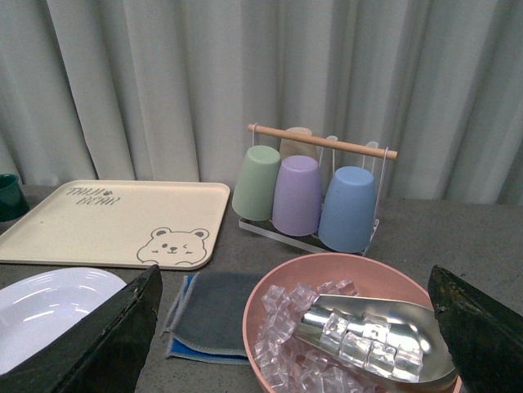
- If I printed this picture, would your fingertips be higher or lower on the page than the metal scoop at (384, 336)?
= higher
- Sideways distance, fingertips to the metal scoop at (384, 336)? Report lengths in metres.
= right: 0.108
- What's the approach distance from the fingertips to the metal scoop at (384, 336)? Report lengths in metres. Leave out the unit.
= 0.126
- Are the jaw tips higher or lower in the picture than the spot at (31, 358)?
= higher
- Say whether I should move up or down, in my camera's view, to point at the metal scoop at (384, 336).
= down
